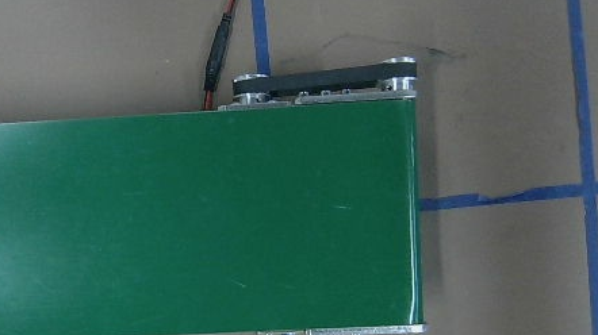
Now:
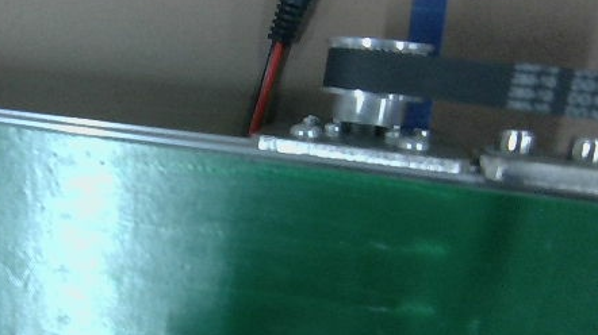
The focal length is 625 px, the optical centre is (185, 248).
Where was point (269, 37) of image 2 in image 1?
[204, 89]
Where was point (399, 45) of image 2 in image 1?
[258, 75]
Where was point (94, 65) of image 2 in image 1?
[126, 114]
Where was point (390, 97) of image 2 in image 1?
[259, 94]
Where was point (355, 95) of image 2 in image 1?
[246, 95]
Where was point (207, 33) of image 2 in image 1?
[176, 92]
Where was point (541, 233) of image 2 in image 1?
[317, 120]
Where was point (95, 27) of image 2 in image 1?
[124, 97]
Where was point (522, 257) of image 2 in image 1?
[314, 130]
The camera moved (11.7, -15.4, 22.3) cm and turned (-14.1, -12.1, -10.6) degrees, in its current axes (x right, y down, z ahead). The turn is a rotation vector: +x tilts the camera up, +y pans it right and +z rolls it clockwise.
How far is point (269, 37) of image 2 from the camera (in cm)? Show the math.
In image 1: (204, 89)
Lens distortion: small
With the camera's turn undone = (204, 89) rotated by (14.1, 12.1, 10.6) degrees = (397, -78)
Disparity in x = 397 - 269 = 128 px
Pixels from centre = 397 - 185 = 212 px
Depth = (focal length · move right - pixels from centre · move ahead) / disparity = (625 · 11.7 - 212 · 22.3) / 128 = (7312.5 - 4727.6) / 128 = 2584.9 / 128 = 20.2 cm
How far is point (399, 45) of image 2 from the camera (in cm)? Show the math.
In image 1: (258, 75)
Lens distortion: small
With the camera's turn undone = (258, 75) rotated by (14.1, 12.1, 10.6) degrees = (466, -89)
Disparity in y = -89 - 45 = -134 px
Pixels from centre = -89 - 248 = -337 px
Depth = (focal length · move down - pixels from centre · move ahead) / disparity = (625 · (-15.4) - (-337) · 22.3) / (-134) = (-9625 - (-7515.1)) / (-134) = -2109.9 / (-134) = 15.7 cm
